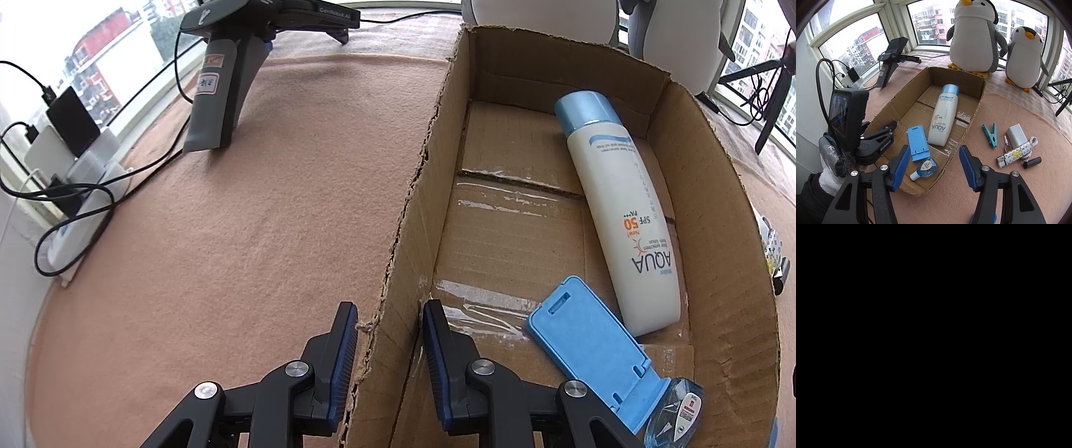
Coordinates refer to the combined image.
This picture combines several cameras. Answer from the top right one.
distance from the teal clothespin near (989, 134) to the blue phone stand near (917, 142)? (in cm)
14.9
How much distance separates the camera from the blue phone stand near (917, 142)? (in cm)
21.3
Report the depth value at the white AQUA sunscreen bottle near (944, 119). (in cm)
21.0
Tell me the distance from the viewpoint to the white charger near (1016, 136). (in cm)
17.1
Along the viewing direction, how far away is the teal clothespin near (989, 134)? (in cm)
19.7
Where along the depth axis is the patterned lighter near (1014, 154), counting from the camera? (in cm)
15.6
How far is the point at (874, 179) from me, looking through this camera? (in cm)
5.8
